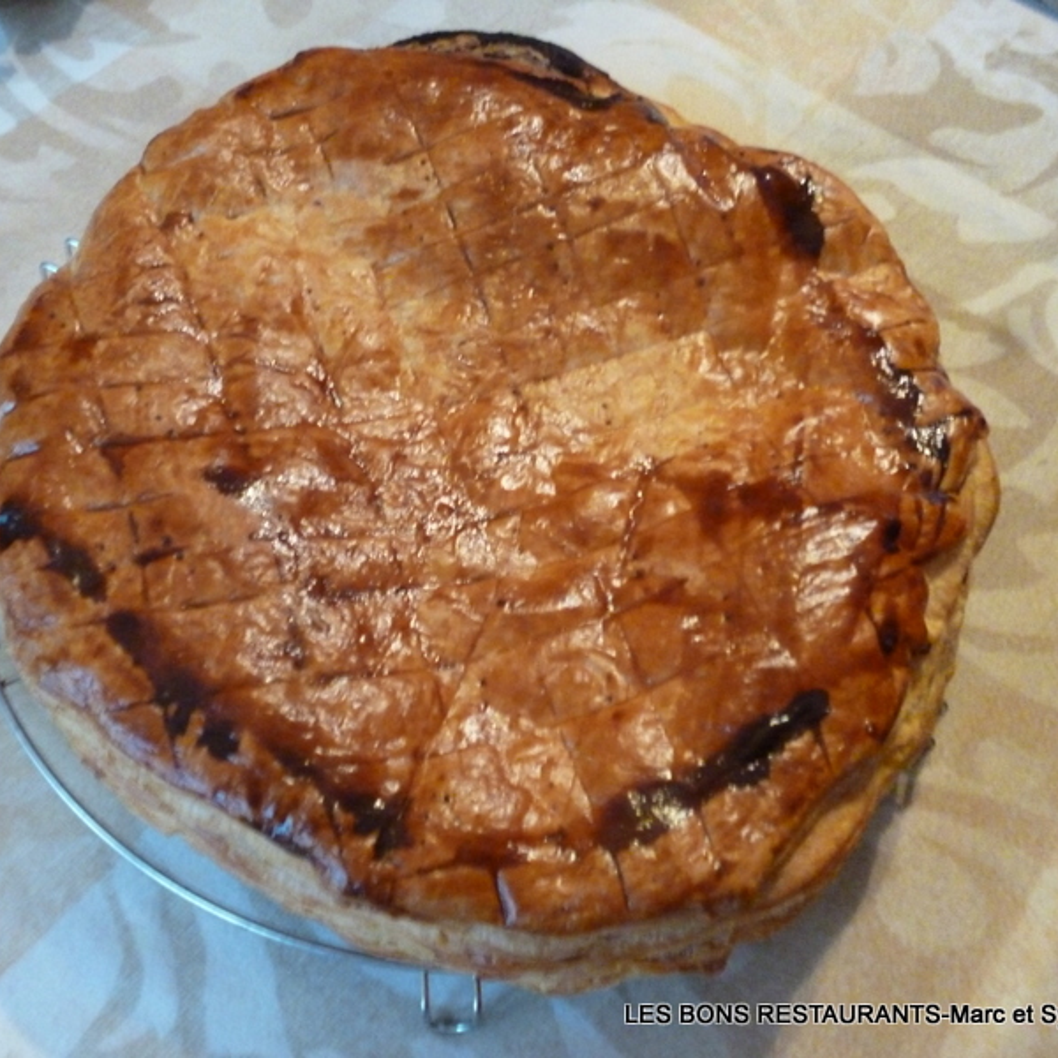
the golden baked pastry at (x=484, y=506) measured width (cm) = 24.9
